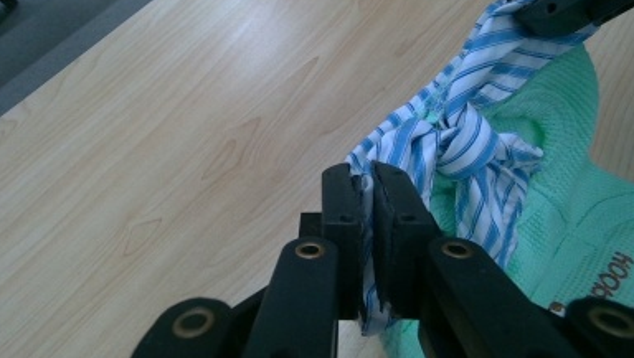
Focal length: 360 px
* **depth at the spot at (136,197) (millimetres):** 251
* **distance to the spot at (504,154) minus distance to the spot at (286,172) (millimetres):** -131
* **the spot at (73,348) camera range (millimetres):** 210
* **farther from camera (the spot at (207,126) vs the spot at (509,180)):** spot at (207,126)
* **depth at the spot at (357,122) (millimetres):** 256
